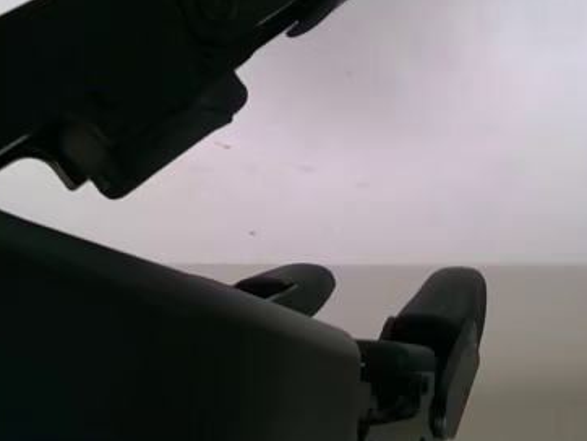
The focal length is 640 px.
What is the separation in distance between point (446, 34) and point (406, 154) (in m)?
0.14

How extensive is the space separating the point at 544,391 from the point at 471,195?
0.46m

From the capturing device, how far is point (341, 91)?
15.75 inches

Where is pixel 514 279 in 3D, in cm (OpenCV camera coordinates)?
(26.1, 6.9, 75.4)

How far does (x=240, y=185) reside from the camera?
1.712ft

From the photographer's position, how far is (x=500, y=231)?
0.62 m

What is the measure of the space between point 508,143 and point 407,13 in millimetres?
173

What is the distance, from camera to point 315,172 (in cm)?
50.4

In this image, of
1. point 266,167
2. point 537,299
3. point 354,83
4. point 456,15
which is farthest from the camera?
point 537,299

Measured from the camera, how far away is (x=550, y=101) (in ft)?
1.35

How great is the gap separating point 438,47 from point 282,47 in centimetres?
8.9

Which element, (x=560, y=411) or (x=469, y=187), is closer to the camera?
(x=469, y=187)

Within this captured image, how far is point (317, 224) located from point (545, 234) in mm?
234

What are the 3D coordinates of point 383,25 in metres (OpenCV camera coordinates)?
(0.049, -0.106, 0.340)

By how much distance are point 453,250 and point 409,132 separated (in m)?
0.26

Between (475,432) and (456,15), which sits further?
(475,432)

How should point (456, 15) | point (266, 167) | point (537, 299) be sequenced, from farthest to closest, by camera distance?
1. point (537, 299)
2. point (266, 167)
3. point (456, 15)

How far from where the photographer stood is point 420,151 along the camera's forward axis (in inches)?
18.69

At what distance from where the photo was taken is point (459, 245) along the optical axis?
26.11 inches

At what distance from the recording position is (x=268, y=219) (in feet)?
1.94

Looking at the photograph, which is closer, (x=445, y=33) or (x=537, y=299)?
(x=445, y=33)

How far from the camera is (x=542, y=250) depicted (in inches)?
26.69

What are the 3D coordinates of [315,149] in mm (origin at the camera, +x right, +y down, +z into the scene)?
(16, -52, 470)
